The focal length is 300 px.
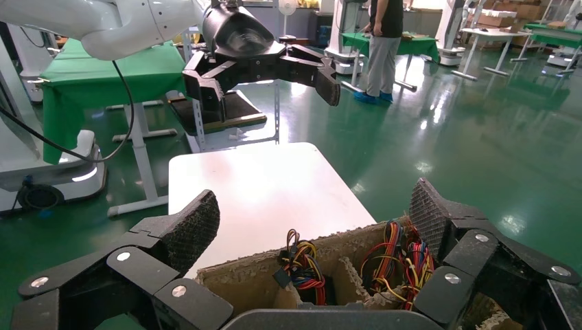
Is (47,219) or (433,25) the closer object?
(47,219)

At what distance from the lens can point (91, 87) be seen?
50.10 inches

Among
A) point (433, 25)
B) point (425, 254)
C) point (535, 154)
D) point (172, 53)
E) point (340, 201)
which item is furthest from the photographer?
point (433, 25)

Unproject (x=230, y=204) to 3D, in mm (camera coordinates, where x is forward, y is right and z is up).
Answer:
(935, -197, -113)

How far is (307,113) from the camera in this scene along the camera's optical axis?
10.185 feet

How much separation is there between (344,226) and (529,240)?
4.950ft

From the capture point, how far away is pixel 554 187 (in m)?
2.18

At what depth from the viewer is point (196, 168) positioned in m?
1.09

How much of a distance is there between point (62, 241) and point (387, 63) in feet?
10.50

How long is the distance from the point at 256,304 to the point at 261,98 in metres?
2.94

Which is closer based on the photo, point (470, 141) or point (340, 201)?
point (340, 201)

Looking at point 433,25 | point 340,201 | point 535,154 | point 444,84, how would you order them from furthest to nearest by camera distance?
1. point 433,25
2. point 444,84
3. point 535,154
4. point 340,201

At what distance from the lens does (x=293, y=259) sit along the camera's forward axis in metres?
0.41

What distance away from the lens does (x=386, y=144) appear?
8.566 ft

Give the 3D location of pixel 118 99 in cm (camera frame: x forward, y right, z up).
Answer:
(133.9, -78.8, 31.0)

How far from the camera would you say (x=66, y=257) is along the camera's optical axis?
149.3 centimetres

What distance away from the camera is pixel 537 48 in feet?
19.47

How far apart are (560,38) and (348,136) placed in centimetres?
489.9

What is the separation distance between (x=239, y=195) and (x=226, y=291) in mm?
579

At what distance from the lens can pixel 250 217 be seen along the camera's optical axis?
2.924ft

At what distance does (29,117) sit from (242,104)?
3.925ft

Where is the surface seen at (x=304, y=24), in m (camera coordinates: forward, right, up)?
(5.461, 0.199, 2.629)

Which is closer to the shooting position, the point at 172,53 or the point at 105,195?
the point at 172,53
